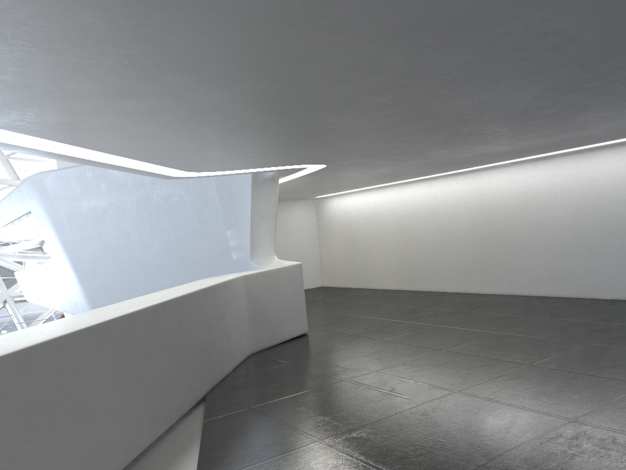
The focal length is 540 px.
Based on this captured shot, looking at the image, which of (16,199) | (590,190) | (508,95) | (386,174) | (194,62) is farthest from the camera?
(16,199)

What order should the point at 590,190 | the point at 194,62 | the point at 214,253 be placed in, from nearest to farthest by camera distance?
the point at 194,62 < the point at 590,190 < the point at 214,253

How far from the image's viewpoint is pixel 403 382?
328 inches

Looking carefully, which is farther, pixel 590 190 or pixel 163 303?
pixel 590 190

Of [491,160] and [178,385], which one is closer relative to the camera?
[178,385]

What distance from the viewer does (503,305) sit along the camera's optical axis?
1438 centimetres

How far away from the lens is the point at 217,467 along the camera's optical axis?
230 inches

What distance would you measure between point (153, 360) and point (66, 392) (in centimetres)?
186

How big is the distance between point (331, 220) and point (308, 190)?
14.7 feet

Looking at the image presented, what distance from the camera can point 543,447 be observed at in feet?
18.3

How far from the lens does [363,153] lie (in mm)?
10833

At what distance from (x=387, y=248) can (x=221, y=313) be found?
1141 centimetres

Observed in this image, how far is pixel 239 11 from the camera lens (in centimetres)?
342

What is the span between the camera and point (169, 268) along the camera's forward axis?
18246 millimetres

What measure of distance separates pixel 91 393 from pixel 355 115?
4527mm

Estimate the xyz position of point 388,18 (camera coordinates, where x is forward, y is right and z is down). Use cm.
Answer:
(387, 54, -155)

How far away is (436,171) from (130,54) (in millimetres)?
12904

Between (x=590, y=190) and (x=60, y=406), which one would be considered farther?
(x=590, y=190)

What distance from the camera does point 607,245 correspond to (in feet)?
45.1

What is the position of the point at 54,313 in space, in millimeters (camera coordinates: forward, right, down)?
(45015, -21446, 6472)

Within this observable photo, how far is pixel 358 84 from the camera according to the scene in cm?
554

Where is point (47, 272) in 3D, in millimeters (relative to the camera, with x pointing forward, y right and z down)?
(26816, -13108, 1860)

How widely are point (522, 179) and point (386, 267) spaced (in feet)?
21.3
